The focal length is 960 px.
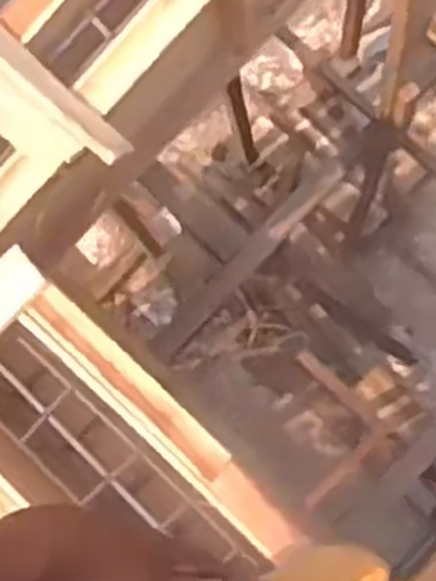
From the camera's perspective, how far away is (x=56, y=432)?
58.88 inches

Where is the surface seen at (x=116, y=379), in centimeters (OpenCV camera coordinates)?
(-15.4, 13.5, 144.4)

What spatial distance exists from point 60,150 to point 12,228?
0.460ft

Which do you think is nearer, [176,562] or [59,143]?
[176,562]

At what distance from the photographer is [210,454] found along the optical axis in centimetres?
140.4

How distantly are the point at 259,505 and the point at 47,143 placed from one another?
2.025 feet

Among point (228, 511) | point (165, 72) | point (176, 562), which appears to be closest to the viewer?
point (176, 562)

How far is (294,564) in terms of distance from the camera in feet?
4.43

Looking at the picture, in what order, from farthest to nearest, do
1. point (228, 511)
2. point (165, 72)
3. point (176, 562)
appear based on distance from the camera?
point (165, 72), point (228, 511), point (176, 562)

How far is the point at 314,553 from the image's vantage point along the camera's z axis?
1350 millimetres

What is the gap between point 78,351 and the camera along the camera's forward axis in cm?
145.2

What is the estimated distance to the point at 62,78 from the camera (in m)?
1.45

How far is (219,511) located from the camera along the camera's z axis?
1410 mm

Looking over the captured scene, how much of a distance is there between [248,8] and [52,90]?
0.44 metres

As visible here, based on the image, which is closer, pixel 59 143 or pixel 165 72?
pixel 59 143

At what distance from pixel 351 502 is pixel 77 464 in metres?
0.78

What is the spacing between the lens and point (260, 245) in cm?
185.8

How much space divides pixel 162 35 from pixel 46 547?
1094 mm

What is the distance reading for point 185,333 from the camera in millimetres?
1918

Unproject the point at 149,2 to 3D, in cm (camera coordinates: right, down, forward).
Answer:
(-10.7, -43.2, 149.6)

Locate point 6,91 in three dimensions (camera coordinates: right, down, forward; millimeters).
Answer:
(-316, -295, 1443)

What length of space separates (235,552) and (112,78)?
0.73 meters
